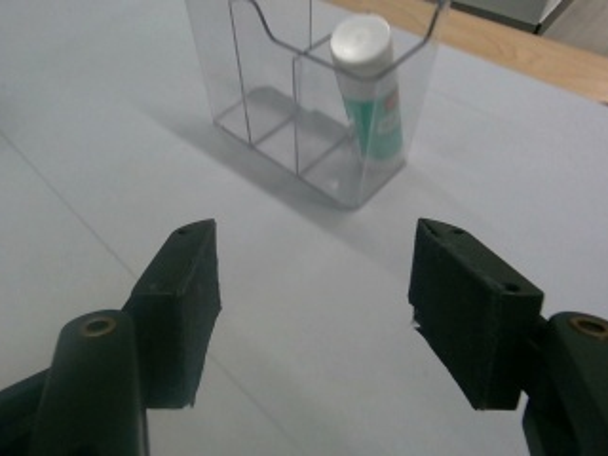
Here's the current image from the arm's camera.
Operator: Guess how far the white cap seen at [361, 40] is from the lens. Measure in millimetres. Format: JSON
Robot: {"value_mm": 174}
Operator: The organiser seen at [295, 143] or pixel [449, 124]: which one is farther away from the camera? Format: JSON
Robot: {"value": "pixel [449, 124]"}
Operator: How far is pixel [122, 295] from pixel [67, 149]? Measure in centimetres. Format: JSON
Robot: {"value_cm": 13.2}
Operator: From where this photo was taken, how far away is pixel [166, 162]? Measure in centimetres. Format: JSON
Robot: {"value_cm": 26.5}
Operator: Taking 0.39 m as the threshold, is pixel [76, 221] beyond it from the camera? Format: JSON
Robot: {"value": false}
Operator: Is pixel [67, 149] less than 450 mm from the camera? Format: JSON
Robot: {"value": true}
